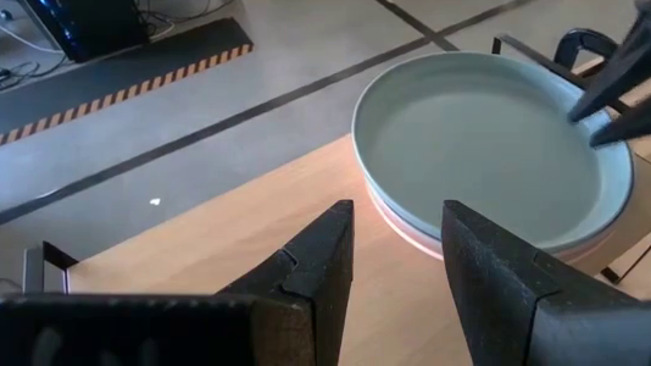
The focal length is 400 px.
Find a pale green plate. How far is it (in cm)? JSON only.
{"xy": [493, 153], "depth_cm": 28.9}
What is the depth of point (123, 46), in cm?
244.1
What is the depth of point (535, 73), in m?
0.323
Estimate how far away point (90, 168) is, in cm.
175.9
